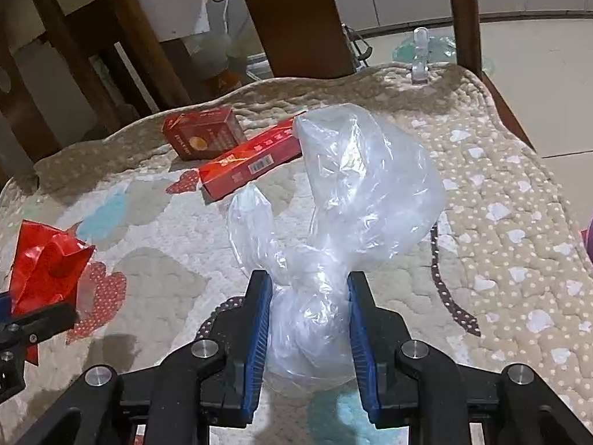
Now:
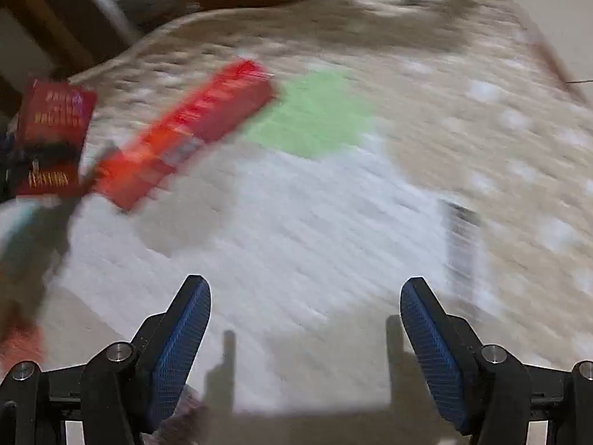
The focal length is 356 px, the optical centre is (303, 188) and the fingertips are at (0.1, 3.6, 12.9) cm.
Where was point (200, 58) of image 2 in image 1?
[272, 109]
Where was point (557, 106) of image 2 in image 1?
[505, 142]
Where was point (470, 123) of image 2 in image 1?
[446, 153]
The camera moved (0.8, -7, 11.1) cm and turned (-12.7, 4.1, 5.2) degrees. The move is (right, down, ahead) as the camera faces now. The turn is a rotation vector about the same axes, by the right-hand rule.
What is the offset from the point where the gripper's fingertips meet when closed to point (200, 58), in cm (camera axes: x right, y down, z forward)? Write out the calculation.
In image 1: (272, 109)
Lens distortion: too large to triangulate
Estimated depth ≈ 27.5 cm
Right of the camera ≈ -8.6 cm
Down from the camera ≈ -10.9 cm
Offset = (right, down, depth) − fingertips = (-8.6, -10.9, 27.5) − (0.1, 3.6, 12.9) = (-8.7, -14.5, 14.6) cm
If I closed now, would that point be between the fingertips? no
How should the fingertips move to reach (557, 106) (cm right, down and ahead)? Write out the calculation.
In image 1: (505, 142)
Lens distortion: too large to triangulate
Estimated depth ≈ 15.8 cm
Right of the camera ≈ 14.3 cm
Down from the camera ≈ -4.6 cm
Offset = (right, down, depth) − fingertips = (14.3, -4.6, 15.8) − (0.1, 3.6, 12.9) = (14.2, -8.2, 2.9) cm
If I closed now, would that point be between the fingertips? no
